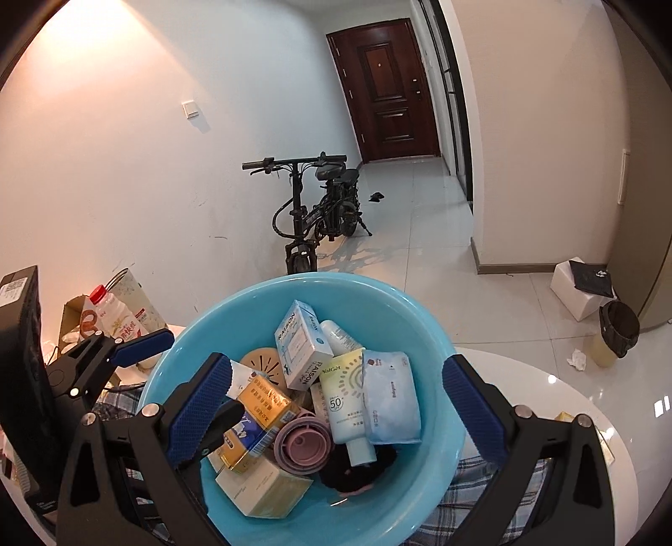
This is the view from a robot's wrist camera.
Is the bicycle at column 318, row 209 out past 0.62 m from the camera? yes
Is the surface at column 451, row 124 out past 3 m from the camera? no
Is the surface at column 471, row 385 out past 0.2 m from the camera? no
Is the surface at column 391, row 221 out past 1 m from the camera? yes
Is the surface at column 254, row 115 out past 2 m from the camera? no
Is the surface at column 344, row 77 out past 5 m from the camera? no
